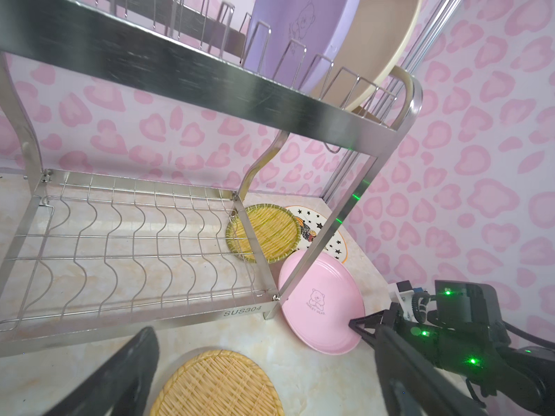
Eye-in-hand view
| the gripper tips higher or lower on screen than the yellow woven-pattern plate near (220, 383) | Higher. |
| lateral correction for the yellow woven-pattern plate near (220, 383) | Left. |
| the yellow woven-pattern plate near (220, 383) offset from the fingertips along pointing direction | 0.125 m. |
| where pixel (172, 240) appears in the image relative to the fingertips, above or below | Above. |
